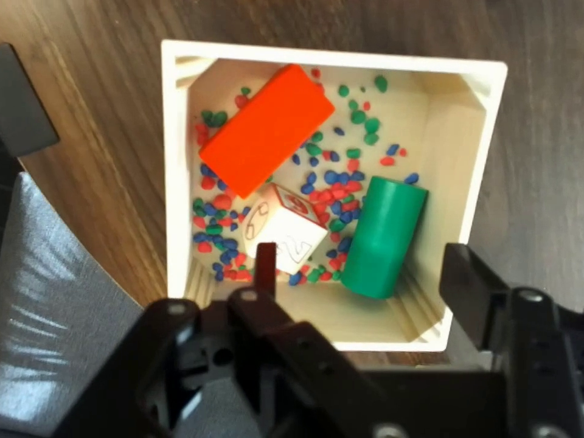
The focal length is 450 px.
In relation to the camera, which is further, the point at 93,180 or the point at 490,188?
the point at 490,188

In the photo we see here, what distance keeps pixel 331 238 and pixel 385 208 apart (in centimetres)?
4.0

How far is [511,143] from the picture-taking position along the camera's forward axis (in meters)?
0.25

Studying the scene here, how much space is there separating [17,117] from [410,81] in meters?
0.20

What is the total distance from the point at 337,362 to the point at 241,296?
0.133ft

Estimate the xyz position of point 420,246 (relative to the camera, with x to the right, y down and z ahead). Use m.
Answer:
(0.069, 0.015, 0.242)

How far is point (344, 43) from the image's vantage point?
22.4 cm

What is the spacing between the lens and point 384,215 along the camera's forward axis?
0.23 meters

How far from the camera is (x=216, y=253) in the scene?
25.4 cm

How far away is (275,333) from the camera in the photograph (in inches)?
3.90

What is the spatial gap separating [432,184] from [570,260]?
0.384 ft

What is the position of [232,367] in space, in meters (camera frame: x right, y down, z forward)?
(-0.016, 0.040, 0.119)

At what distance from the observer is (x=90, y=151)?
0.751 feet

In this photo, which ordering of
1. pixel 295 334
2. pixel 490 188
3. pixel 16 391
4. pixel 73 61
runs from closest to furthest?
pixel 295 334
pixel 73 61
pixel 490 188
pixel 16 391

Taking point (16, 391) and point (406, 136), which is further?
point (16, 391)

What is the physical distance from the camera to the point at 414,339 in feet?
0.72

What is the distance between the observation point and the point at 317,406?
0.253 feet

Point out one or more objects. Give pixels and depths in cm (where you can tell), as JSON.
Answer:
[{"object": "green cylindrical block", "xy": [385, 238], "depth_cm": 23.3}, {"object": "tan wooden box", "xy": [176, 183]}]
